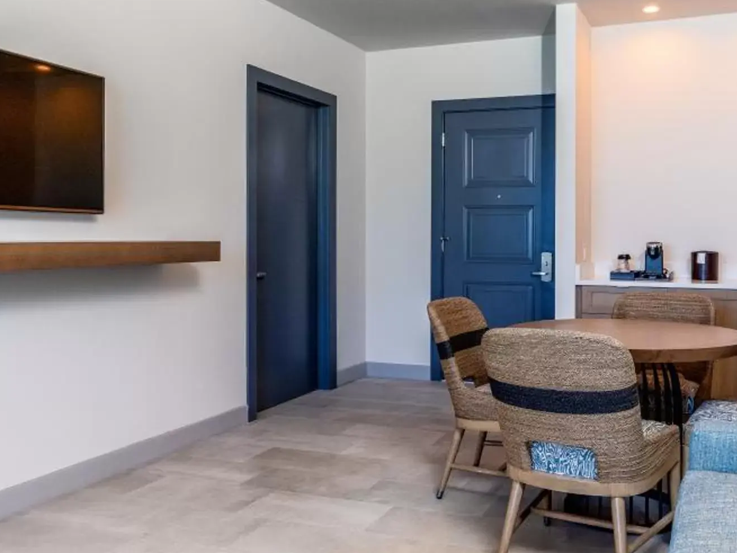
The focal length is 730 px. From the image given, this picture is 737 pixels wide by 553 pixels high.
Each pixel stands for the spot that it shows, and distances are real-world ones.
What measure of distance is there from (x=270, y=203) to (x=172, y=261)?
1.56 metres

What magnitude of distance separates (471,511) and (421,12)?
3.41 meters

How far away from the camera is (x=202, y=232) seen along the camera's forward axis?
14.7ft

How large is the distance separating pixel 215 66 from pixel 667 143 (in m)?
3.18

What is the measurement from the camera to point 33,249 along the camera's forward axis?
3.14 m

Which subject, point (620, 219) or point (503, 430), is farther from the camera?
point (620, 219)

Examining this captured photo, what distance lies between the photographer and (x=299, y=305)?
572 cm

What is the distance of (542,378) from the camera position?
2381mm

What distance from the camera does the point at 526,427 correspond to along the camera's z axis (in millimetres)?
2490

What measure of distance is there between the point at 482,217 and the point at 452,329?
247 centimetres

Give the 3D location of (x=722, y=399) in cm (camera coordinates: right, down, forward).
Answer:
(178, 61, 355)

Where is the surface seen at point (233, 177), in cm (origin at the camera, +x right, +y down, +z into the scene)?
(-82, -64, 473)

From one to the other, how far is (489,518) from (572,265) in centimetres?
209

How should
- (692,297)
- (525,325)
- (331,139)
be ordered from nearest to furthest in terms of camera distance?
(525,325) → (692,297) → (331,139)

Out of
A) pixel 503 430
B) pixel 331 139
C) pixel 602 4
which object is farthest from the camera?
pixel 331 139

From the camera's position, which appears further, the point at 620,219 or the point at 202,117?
the point at 620,219

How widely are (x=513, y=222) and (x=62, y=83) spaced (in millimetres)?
3458

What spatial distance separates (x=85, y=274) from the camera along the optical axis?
3.83 meters

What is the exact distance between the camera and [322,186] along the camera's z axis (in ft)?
19.1

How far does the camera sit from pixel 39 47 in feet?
11.3

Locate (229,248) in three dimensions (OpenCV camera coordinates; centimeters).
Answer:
(-84, -19, 474)

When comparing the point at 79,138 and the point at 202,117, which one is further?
the point at 202,117

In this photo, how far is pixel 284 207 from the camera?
549 centimetres
